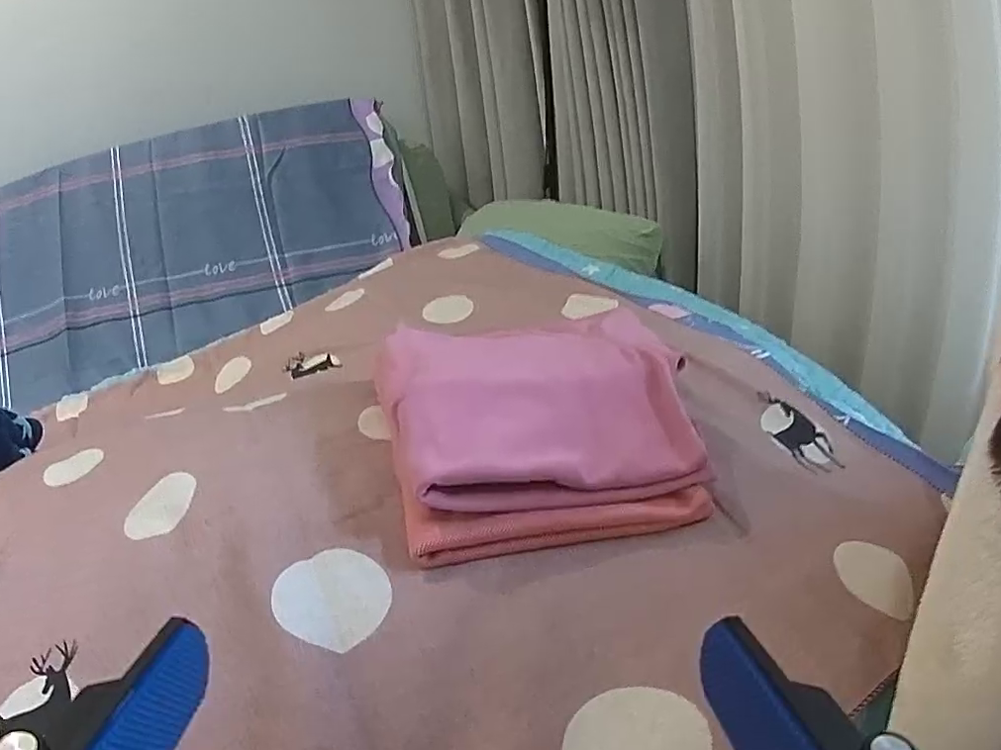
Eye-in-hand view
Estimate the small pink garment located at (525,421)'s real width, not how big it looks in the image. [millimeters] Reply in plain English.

The small pink garment located at (525,421) has a width of 188 mm.

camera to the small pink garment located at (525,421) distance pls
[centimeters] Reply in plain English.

The distance from the camera to the small pink garment located at (525,421) is 36.8 cm.

